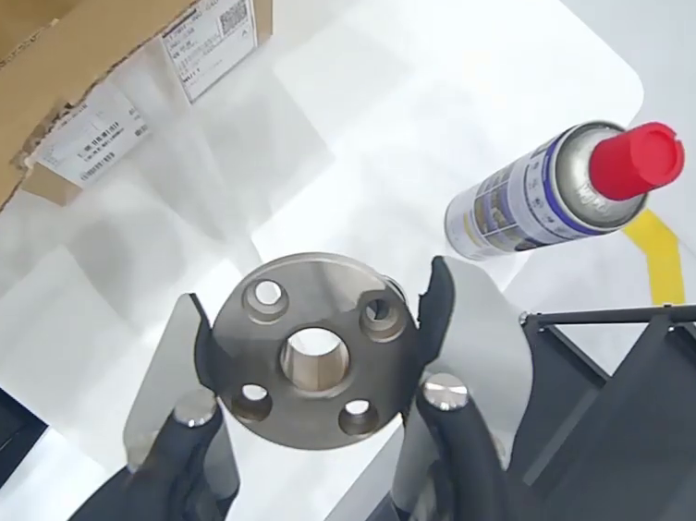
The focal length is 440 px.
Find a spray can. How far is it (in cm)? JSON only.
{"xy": [588, 178], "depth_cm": 23.0}
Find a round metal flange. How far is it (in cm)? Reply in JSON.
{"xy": [275, 365], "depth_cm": 11.5}
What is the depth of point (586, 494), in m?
0.63
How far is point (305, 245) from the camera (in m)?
0.39
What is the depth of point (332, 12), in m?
0.39
